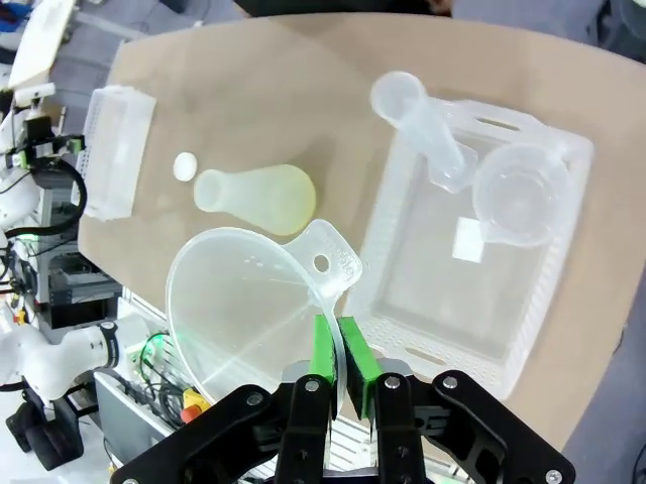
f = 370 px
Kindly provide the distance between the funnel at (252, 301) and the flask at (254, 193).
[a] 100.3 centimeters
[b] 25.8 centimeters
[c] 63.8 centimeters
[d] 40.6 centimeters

b

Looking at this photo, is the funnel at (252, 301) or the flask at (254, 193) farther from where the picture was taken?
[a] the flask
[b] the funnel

a

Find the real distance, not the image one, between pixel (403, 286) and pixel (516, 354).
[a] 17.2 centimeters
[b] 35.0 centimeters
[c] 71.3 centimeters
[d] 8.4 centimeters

a

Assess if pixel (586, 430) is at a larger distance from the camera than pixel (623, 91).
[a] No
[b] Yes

b

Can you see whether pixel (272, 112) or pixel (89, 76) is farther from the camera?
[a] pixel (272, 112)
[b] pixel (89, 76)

b

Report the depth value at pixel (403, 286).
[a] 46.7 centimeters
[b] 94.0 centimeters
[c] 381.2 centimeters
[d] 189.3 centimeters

a

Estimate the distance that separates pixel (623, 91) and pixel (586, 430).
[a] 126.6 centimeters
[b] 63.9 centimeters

a

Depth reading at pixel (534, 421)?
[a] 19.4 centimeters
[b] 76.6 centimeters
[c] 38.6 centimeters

c

